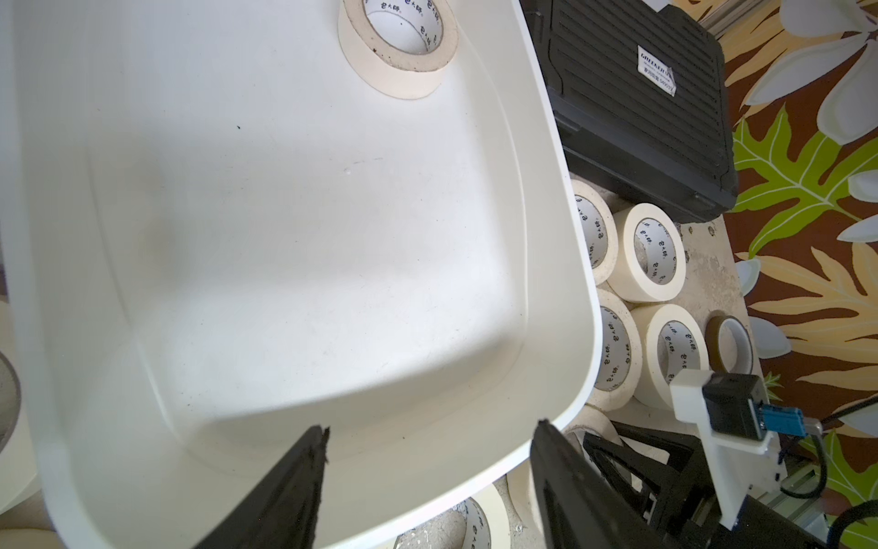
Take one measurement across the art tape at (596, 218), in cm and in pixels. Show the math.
Real span: about 10.0 cm
Edges: (587, 183), (610, 273)
Apparent span = sqrt((610 - 587)^2 + (273 - 183)^2) = 93 px
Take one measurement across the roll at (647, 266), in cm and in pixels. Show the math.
Real span: about 12.0 cm
Edges: (644, 302), (653, 205)
Apparent span = sqrt((653 - 644)^2 + (302 - 205)^2) = 97 px
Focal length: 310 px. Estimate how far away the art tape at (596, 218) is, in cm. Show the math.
Distance = focal length * real span / apparent span = 310 * 10.0 / 93 = 33.3 cm
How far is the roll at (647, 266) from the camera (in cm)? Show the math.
Distance = focal length * real span / apparent span = 310 * 12.0 / 97 = 38.4 cm
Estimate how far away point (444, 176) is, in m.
0.320
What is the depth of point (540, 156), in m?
0.277
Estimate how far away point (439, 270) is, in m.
0.299
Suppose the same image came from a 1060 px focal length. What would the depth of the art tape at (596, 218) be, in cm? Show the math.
Distance = focal length * real span / apparent span = 1060 * 10.0 / 93 = 114.0 cm
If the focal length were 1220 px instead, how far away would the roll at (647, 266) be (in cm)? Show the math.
Distance = focal length * real span / apparent span = 1220 * 12.0 / 97 = 150.9 cm
